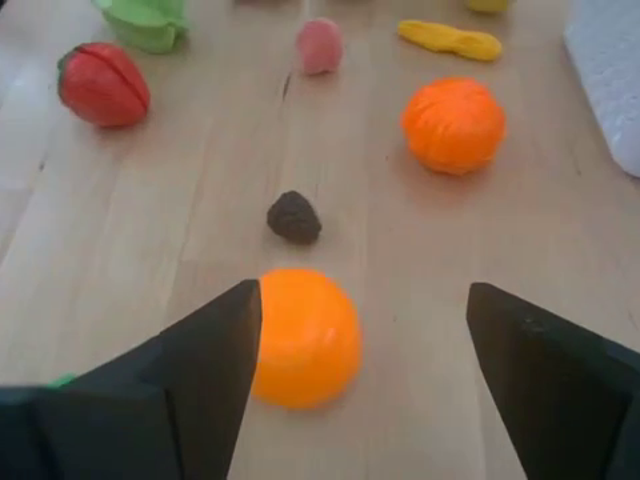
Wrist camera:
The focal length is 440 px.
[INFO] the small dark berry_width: 27 mm
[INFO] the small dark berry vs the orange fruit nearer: The orange fruit
